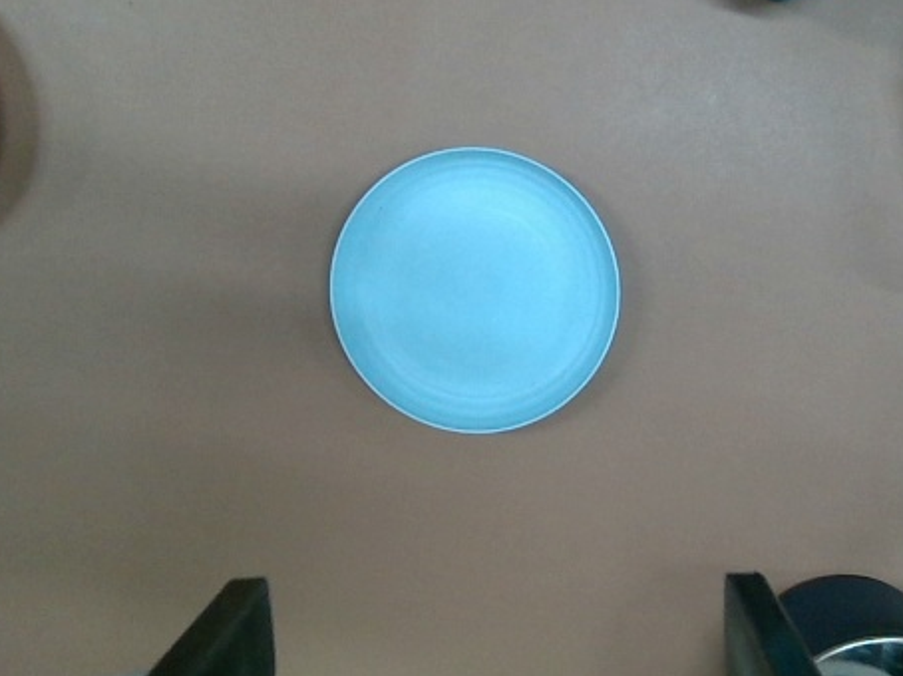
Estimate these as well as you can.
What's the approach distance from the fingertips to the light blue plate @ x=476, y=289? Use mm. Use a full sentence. Along the tool axis, the light blue plate @ x=476, y=289 sits beyond the tool tip by 391 millimetres.
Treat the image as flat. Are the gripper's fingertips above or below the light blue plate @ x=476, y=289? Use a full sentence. The gripper's fingertips appear below the light blue plate @ x=476, y=289 in the image.
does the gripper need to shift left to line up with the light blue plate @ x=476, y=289 Yep
